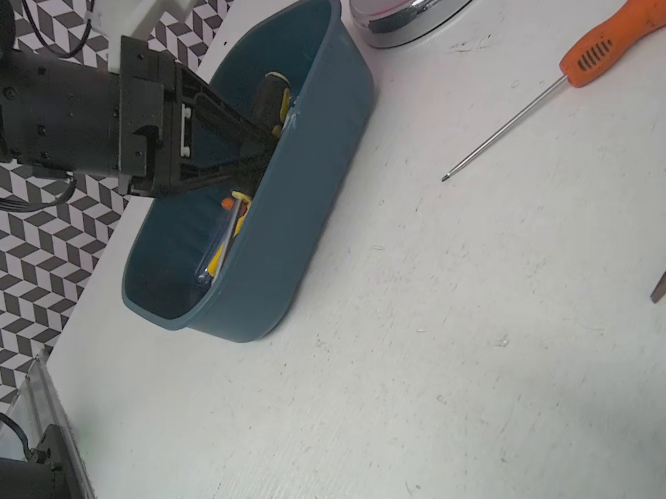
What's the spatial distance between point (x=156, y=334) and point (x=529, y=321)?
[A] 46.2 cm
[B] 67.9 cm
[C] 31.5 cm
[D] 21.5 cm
[C] 31.5 cm

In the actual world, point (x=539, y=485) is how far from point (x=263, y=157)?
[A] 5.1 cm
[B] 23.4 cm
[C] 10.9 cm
[B] 23.4 cm

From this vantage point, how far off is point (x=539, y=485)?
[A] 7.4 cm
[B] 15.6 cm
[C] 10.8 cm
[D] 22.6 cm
[B] 15.6 cm

